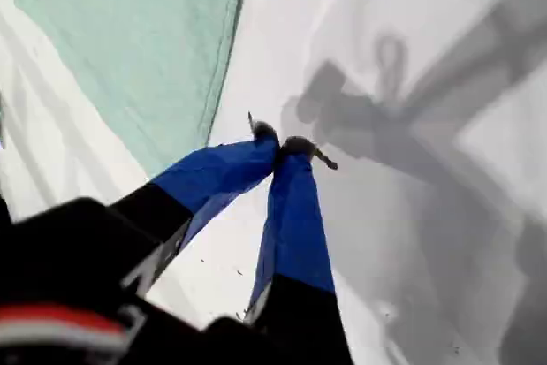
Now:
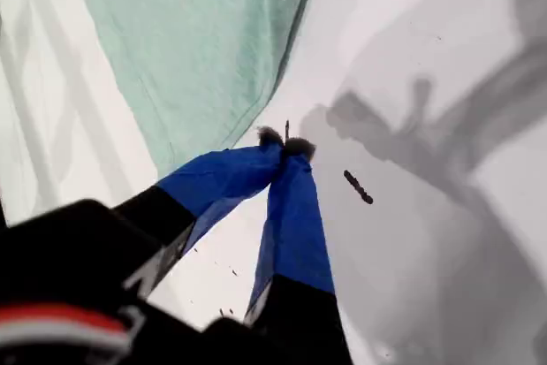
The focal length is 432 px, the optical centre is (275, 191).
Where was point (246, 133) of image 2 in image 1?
[216, 131]
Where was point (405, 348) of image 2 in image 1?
[402, 301]
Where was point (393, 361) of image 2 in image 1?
[395, 317]
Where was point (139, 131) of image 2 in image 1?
[129, 159]
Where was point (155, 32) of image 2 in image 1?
[120, 62]
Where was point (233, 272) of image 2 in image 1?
[238, 272]
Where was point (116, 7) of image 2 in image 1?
[85, 50]
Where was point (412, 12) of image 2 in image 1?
out of view
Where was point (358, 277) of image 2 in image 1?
[343, 241]
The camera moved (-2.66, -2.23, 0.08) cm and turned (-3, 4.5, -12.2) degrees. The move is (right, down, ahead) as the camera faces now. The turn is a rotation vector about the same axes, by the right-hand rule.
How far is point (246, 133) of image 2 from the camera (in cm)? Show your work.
In image 1: (216, 131)
Lens distortion: small
Corrected for the turn = (216, 131) rotated by (3, -4.5, 12.2) degrees = (197, 92)
Parallax in x = 197 - 246 = -49 px
Pixels from centre = 197 - 275 = -78 px
Depth = (focal length · move right - pixels from centre · move ahead) / parallax = (432 · (-2.66) - (-78) · 0.08) / (-49) = (-1149.12 - (-6.24)) / (-49) = -1142.88 / (-49) = 23.3 cm
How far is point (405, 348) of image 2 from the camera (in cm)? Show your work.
In image 1: (402, 301)
Lens distortion: small
Corrected for the turn = (402, 301) rotated by (3, -4.5, 12.2) degrees = (342, 296)
Parallax in x = 342 - 405 = -63 px
Pixels from centre = 342 - 275 = 67 px
Depth = (focal length · move right - pixels from centre · move ahead) / parallax = (432 · (-2.66) - 67 · 0.08) / (-63) = (-1149.12 - 5.36) / (-63) = -1154.48 / (-63) = 18.3 cm
